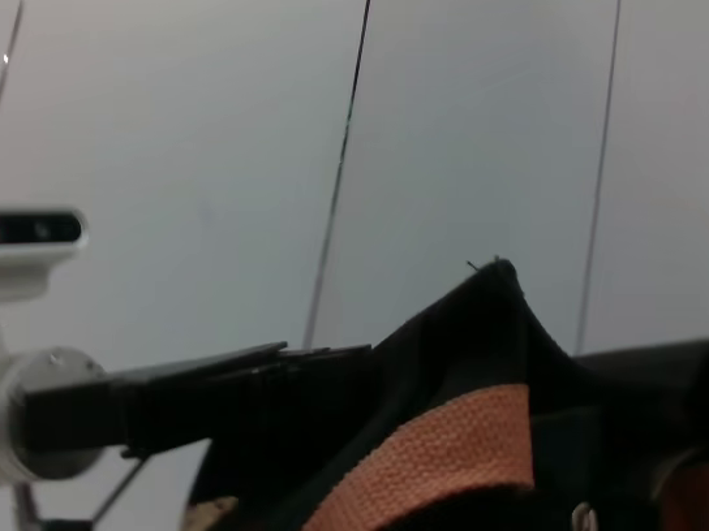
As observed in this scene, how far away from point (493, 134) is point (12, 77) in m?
0.470

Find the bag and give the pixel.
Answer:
(468, 365)

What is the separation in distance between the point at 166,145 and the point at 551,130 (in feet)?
1.347

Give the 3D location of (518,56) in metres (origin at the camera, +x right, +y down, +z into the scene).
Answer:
(0.162, -0.207, 0.779)

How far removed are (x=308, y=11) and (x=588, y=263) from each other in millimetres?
504

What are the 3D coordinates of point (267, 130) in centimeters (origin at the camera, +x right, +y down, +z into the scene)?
(-10.2, -15.9, 93.0)

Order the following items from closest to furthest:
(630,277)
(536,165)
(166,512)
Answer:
1. (630,277)
2. (536,165)
3. (166,512)

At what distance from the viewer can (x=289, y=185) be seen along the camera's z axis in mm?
942

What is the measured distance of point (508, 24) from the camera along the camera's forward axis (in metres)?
0.801

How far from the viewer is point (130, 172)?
2.764ft

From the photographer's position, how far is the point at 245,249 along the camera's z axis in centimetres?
91.0

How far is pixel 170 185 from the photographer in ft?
2.838

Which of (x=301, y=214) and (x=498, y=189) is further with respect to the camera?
(x=301, y=214)

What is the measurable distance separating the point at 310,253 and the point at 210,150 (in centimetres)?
16.9

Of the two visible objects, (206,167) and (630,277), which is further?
(206,167)

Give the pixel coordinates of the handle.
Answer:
(429, 470)

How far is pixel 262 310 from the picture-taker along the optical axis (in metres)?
0.918

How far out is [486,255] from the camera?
73.2 centimetres

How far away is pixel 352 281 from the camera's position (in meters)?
0.874
